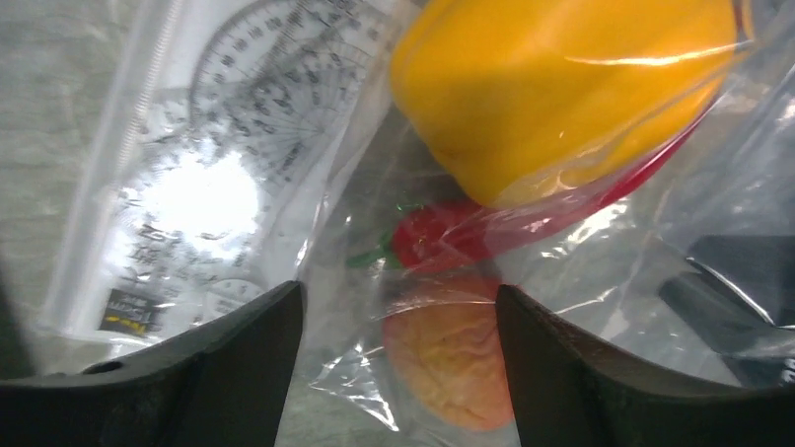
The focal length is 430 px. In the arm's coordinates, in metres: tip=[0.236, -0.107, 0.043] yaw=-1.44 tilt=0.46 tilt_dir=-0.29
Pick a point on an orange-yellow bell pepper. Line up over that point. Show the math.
Orange-yellow bell pepper: pixel (547, 88)
Spot straight below the gripper: (385, 239)
Error right in the image ~ 0.032 m
Error up in the image ~ 0.070 m
Image right, in the arm's axes = (cos(yaw), sin(yaw)) = (cos(-1.44), sin(-1.44)) = (0.130, -0.991)
Image up, in the arm's axes = (-sin(yaw), cos(yaw)) = (0.991, 0.130)
Move = error right * image right + error up * image up = 0.032 * (0.130, -0.991) + 0.070 * (0.991, 0.130) = (0.074, -0.023) m
New position = tip + move = (0.236, -0.107) + (0.074, -0.023) = (0.310, -0.130) m
Length of the move = sqrt(0.074**2 + (-0.023)**2) = 0.077 m
Lined up before the move (within 0.02 m)? 0.077 >= 0.02, so no
